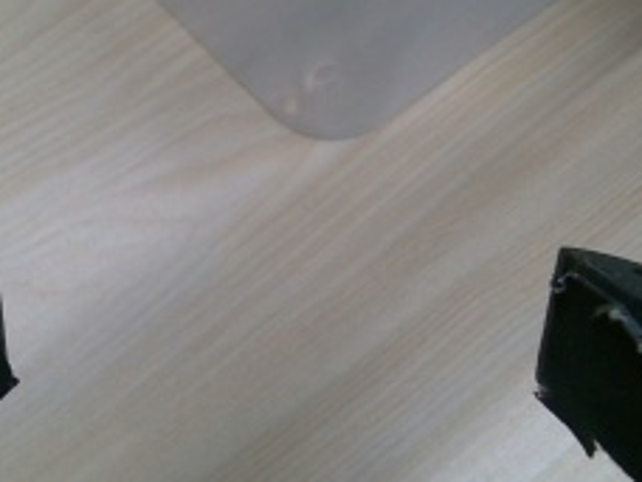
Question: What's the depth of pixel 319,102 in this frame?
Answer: 237 mm

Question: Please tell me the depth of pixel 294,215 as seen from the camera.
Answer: 216 mm

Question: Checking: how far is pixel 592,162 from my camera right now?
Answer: 241 mm

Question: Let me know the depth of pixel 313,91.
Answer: 238 mm

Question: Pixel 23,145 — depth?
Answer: 213 mm

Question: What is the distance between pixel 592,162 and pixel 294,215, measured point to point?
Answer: 111 mm

